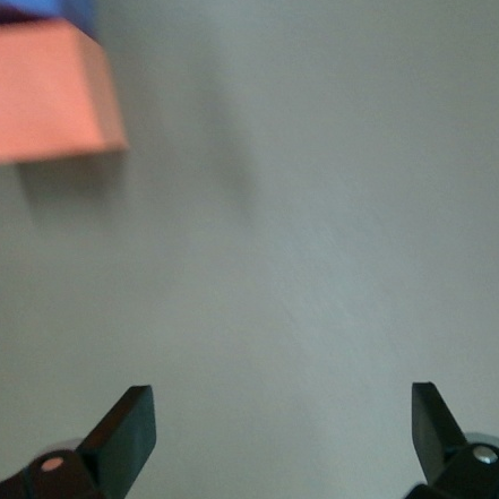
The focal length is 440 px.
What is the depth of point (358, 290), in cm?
34.2
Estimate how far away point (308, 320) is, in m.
0.339
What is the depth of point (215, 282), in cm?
31.9
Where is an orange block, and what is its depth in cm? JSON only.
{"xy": [34, 79], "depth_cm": 22.0}
